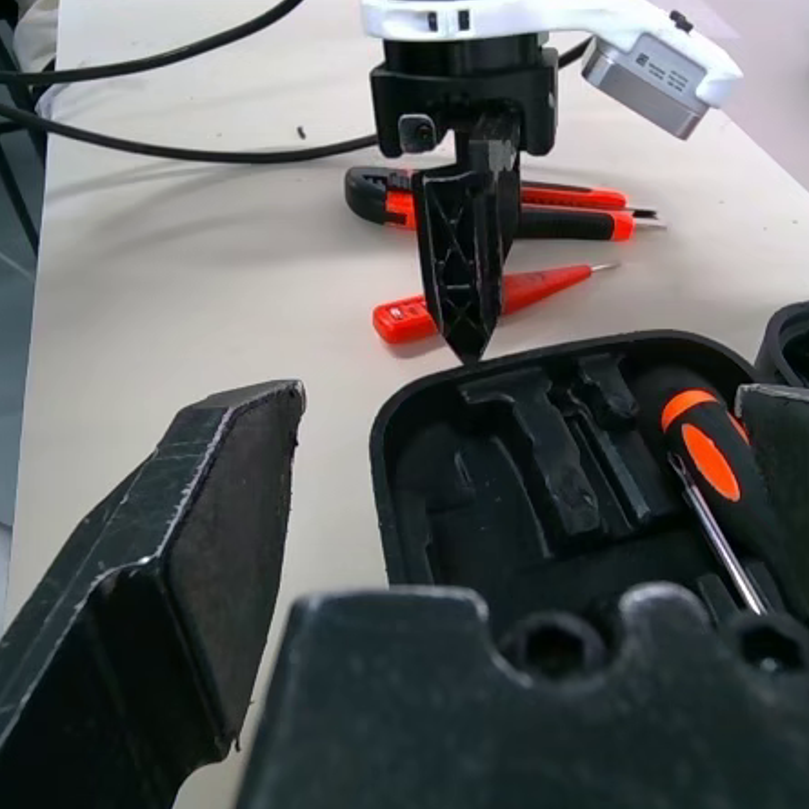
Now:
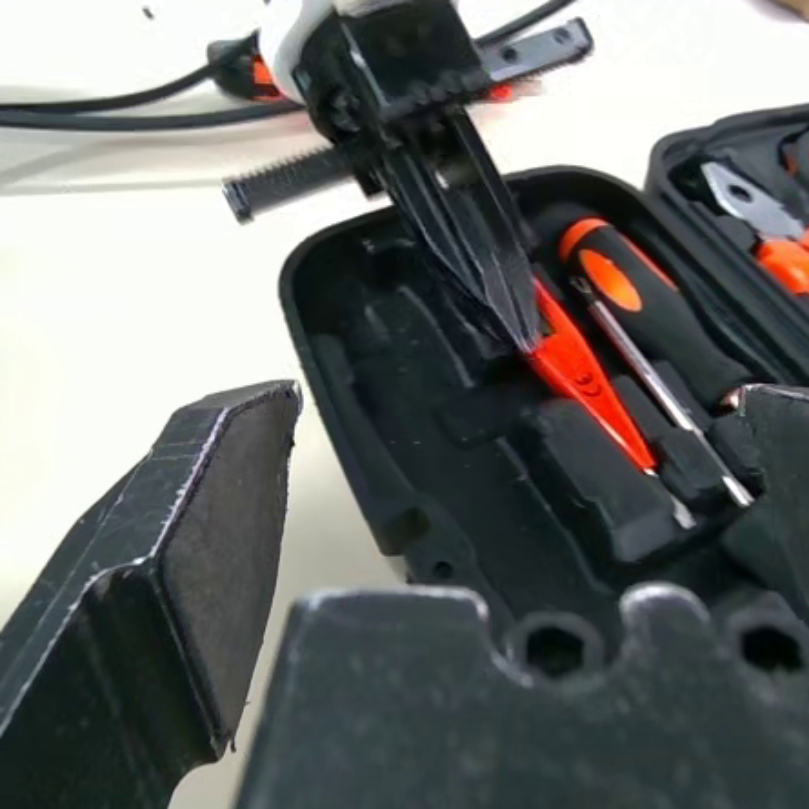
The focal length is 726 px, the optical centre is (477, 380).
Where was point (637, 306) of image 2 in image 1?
[735, 495]
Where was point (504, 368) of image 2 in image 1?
[585, 543]
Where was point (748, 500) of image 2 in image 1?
out of view
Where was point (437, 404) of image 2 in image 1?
[511, 572]
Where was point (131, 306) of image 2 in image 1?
hidden
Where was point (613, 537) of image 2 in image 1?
hidden
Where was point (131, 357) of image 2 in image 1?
hidden
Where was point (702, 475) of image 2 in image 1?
hidden
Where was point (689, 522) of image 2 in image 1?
hidden
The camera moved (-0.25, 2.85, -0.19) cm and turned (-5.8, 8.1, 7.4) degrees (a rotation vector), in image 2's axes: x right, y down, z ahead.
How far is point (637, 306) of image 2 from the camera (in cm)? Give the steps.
Match in image 1: (735, 495)
Lens distortion: small
Corrected for the turn = (735, 495) rotated by (5.8, -8.1, -7.4) degrees = (630, 392)
Shift in y = 392 - 306 = 86 px
Pixels from centre = 392 - 380 = 12 px
Depth = (focal length * move down - pixels from centre * move ahead) / shift = (726 * 2.85 - 12 * (-0.19)) / 86 = (2069.1 - (-2.28)) / 86 = 2071.38 / 86 = 24.1 cm
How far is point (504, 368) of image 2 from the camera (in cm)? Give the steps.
Match in image 1: (585, 543)
Lens distortion: small
Corrected for the turn = (585, 543) rotated by (5.8, -8.1, -7.4) degrees = (496, 458)
Shift in y = 458 - 368 = 90 px
Pixels from centre = 458 - 380 = 78 px
Depth = (focal length * move down - pixels from centre * move ahead) / shift = (726 * 2.85 - 78 * (-0.19)) / 90 = (2069.1 - (-14.82)) / 90 = 2083.92 / 90 = 23.2 cm
